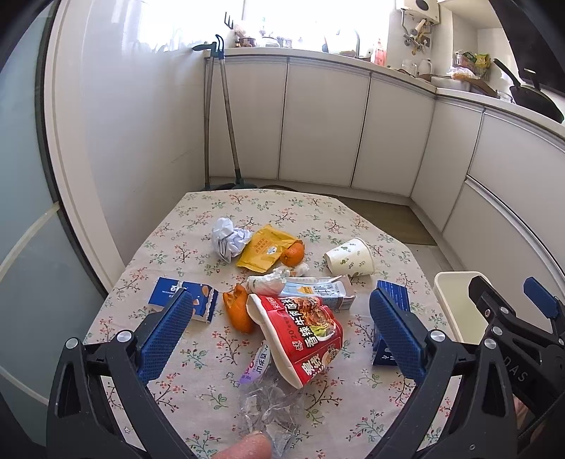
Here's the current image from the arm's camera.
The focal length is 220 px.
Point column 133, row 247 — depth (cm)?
Close to 54.0 cm.
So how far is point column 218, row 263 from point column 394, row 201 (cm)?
Looks like 117.1 cm.
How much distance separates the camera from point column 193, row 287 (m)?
Close to 0.308 m.
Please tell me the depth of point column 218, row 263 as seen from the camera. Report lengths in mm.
Looks like 386 mm.
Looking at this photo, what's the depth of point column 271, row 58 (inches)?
It's roughly 30.5 in from the lens.
